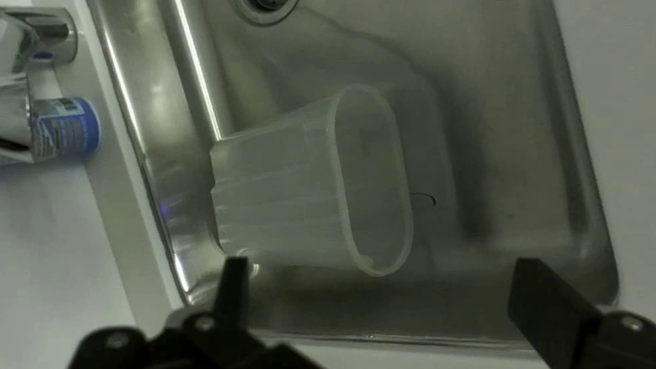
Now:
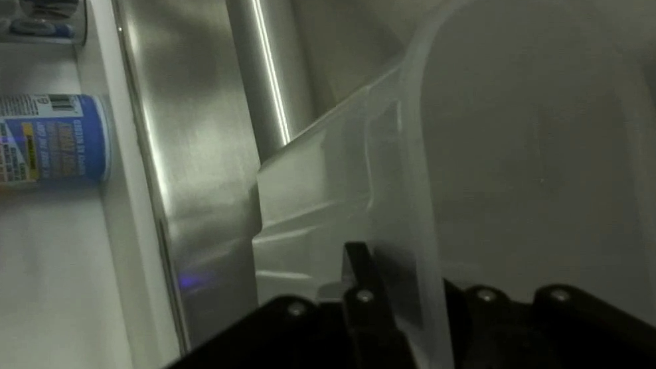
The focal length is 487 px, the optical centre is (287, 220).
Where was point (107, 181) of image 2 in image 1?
[94, 153]
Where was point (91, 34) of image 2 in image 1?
[81, 58]
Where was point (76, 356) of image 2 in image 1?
[80, 268]
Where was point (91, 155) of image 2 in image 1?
[90, 138]
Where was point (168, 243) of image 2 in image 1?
[147, 191]
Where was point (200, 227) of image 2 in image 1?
[164, 181]
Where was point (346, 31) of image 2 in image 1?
[246, 64]
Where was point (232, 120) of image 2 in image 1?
[174, 113]
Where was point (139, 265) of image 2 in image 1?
[129, 205]
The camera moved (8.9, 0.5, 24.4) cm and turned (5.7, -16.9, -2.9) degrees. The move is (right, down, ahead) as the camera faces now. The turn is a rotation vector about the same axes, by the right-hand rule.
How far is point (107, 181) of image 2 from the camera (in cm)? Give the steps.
In image 1: (94, 153)
Lens distortion: small
With the camera's turn undone = (94, 153) rotated by (-5.7, 16.9, 2.9) degrees = (250, 200)
Disparity in x = 250 - 107 = 143 px
Pixels from centre = 250 - 287 = -37 px
Depth = (focal length * move right - pixels from centre * move ahead) / disparity = (487 * 8.9 - (-37) * 24.4) / 143 = (4334.3 - (-902.8)) / 143 = 5237.1 / 143 = 36.6 cm
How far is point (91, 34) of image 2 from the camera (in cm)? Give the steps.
In image 1: (81, 58)
Lens distortion: small
With the camera's turn undone = (81, 58) rotated by (-5.7, 16.9, 2.9) degrees = (245, 114)
Disparity in x = 245 - 91 = 154 px
Pixels from centre = 245 - 287 = -42 px
Depth = (focal length * move right - pixels from centre * move ahead) / disparity = (487 * 8.9 - (-42) * 24.4) / 154 = (4334.3 - (-1024.8)) / 154 = 5359.1 / 154 = 34.8 cm
